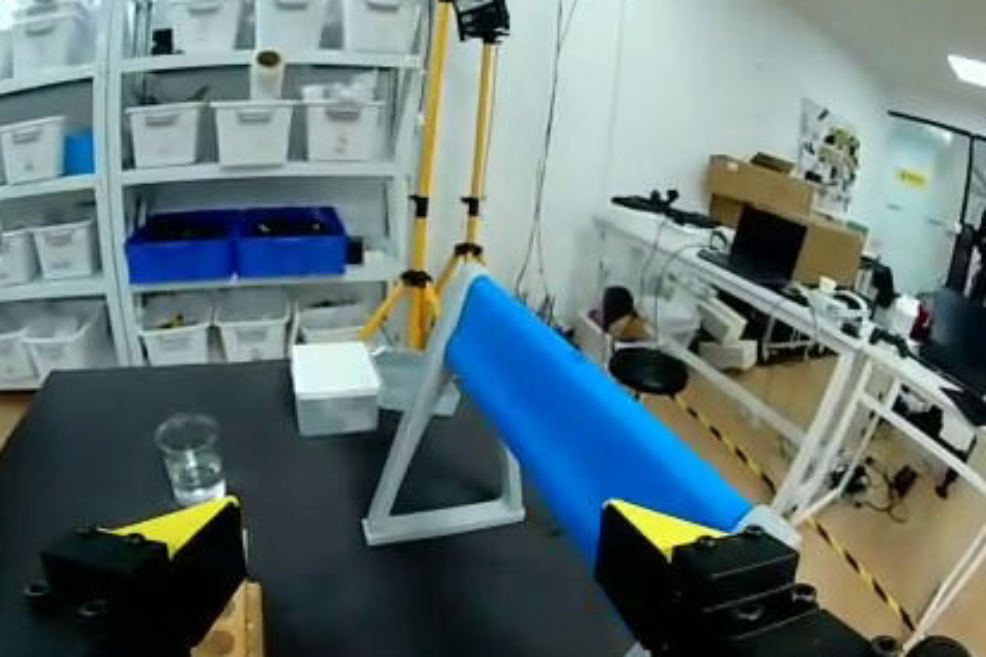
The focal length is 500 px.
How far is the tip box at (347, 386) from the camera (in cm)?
61.1
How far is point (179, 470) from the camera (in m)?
0.442
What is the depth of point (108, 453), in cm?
51.9
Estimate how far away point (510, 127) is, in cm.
237.1
